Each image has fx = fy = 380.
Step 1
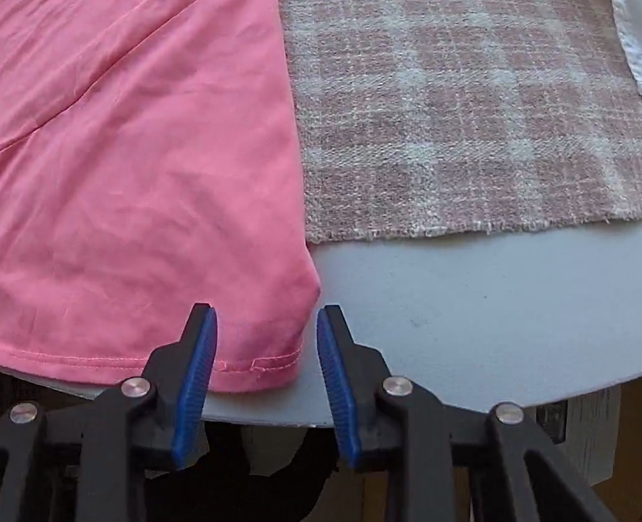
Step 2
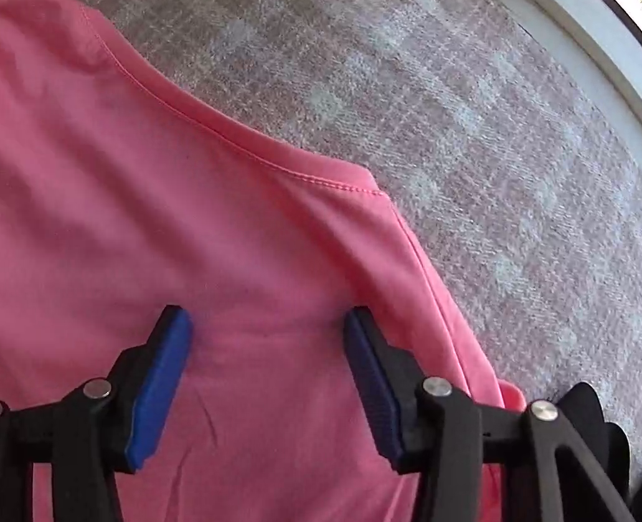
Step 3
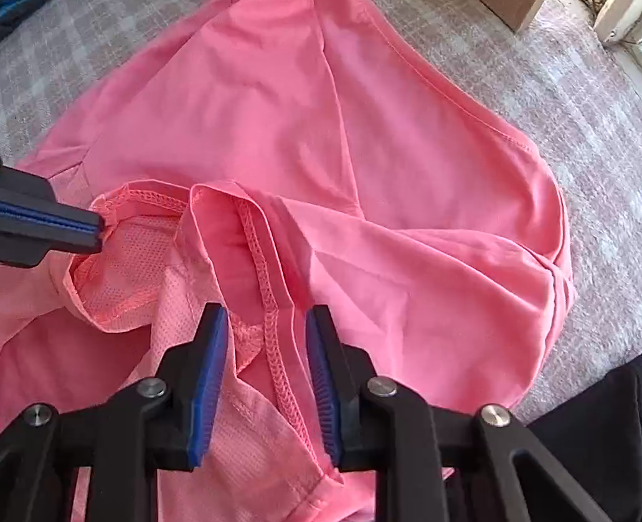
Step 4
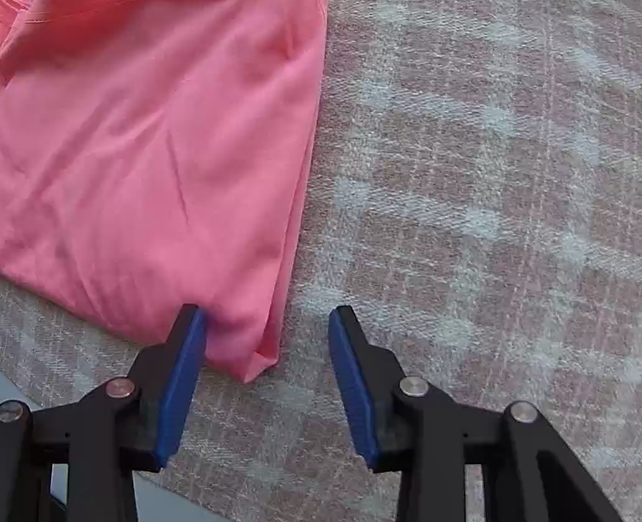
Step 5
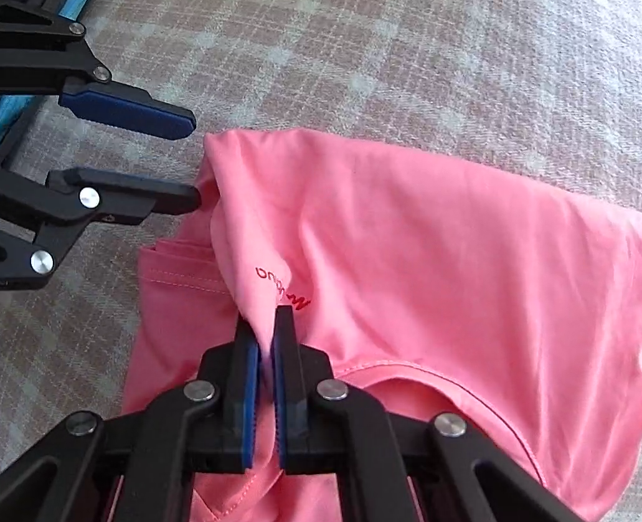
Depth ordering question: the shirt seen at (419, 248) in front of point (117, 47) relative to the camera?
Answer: Yes.
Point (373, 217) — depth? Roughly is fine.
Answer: 16 centimeters.
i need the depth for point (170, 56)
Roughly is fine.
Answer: 22 centimeters.
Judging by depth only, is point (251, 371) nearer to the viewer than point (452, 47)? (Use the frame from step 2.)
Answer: Yes.
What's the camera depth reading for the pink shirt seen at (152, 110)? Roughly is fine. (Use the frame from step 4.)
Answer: 12 centimeters.
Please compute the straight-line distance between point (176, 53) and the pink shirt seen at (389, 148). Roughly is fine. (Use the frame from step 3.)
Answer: 12 centimeters.
